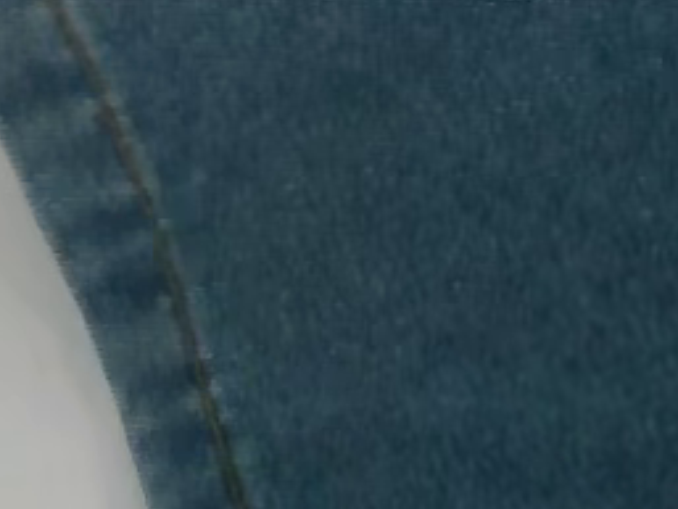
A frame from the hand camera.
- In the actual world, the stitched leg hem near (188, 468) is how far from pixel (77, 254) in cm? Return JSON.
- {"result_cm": 3.8}
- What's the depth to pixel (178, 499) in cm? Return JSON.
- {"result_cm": 24.4}
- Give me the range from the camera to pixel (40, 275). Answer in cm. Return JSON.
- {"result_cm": 26.4}
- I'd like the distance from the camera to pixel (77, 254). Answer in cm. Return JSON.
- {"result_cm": 25.7}
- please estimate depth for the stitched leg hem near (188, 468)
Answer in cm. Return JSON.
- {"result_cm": 24.4}
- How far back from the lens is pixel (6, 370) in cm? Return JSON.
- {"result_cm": 26.0}
